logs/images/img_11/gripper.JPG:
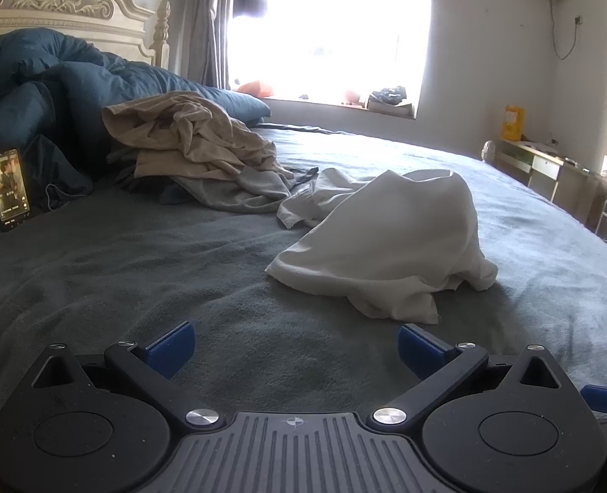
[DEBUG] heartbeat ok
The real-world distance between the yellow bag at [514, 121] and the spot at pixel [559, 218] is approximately 154.2 cm.
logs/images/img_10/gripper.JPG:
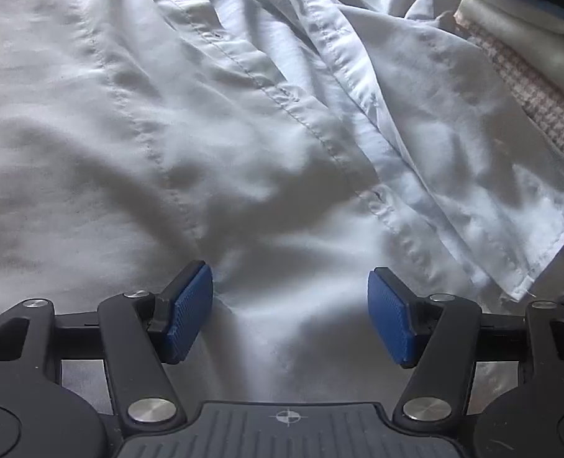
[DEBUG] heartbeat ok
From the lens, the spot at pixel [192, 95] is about 22.1 cm away.
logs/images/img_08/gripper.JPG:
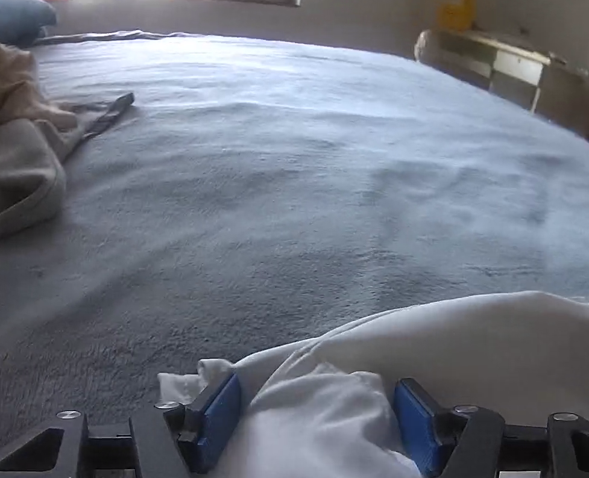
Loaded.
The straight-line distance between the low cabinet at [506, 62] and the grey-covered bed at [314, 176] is 174.3 cm.
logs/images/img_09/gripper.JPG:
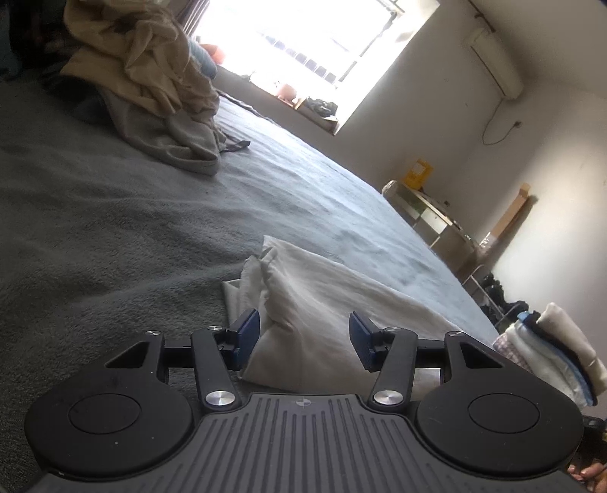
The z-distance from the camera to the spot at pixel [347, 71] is 250.7 cm.
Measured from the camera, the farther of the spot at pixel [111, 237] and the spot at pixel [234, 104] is the spot at pixel [234, 104].
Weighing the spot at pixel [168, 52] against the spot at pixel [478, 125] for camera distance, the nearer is the spot at pixel [168, 52].
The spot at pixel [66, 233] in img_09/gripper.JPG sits 14.0 cm from the camera.
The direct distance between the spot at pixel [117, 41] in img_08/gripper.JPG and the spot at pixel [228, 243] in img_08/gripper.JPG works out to 111.9 cm.
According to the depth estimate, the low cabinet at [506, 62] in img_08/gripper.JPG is 168.7 cm from the camera.
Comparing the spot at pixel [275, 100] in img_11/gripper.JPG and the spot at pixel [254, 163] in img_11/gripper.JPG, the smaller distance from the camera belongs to the spot at pixel [254, 163] in img_11/gripper.JPG.
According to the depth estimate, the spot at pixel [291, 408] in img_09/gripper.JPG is 5.7 cm from the camera.
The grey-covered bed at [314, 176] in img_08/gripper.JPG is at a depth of 36.8 cm.
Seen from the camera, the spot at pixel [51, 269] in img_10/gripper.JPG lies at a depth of 13.6 cm.
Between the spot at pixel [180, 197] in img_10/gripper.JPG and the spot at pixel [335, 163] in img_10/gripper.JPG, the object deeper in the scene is the spot at pixel [335, 163] in img_10/gripper.JPG.
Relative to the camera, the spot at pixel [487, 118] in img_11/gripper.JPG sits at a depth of 201.2 cm.
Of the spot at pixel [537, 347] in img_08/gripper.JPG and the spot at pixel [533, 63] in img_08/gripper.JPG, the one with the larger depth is the spot at pixel [533, 63] in img_08/gripper.JPG.
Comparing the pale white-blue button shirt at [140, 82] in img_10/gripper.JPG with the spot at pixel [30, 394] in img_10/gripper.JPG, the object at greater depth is the pale white-blue button shirt at [140, 82] in img_10/gripper.JPG.
